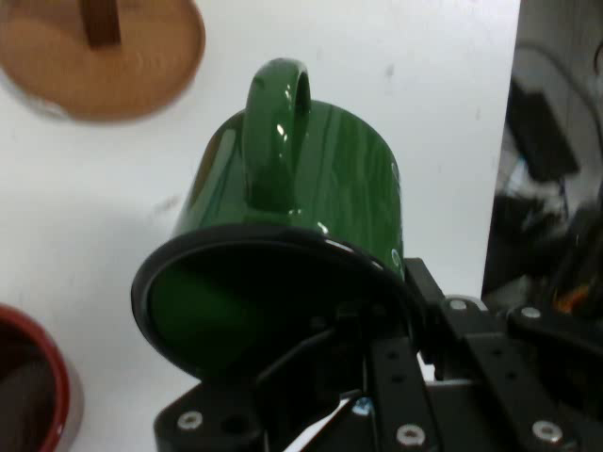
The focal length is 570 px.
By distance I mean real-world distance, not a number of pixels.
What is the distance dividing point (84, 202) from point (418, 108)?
0.882 ft

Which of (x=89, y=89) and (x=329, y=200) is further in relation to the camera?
(x=89, y=89)

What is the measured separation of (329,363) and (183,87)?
1.023 ft

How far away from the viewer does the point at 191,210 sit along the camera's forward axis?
0.157m

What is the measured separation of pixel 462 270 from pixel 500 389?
0.325 m

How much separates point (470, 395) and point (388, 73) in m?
0.398

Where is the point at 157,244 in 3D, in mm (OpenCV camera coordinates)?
(-96, 13, 381)

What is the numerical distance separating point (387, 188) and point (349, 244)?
0.048 m

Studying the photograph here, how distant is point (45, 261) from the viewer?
0.362 meters

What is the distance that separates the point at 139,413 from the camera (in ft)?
1.123

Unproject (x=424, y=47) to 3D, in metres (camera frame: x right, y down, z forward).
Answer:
(0.105, -0.154, 0.494)

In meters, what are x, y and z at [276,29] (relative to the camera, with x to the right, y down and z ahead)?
(-0.021, -0.160, 0.468)

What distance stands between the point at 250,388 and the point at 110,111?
31.9 cm

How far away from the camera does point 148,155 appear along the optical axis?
0.402 m

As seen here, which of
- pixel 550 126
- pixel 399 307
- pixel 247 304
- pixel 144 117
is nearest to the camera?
pixel 399 307

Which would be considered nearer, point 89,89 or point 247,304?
point 247,304

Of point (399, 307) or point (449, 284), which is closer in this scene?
point (399, 307)

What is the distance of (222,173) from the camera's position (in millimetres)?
162

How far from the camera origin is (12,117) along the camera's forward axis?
391 millimetres

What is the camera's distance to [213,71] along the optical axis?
44.0 cm

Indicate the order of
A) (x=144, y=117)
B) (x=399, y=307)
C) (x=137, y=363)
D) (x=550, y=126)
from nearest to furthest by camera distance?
(x=399, y=307) < (x=137, y=363) < (x=144, y=117) < (x=550, y=126)

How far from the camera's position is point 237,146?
0.171 metres

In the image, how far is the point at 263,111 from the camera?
14.2cm
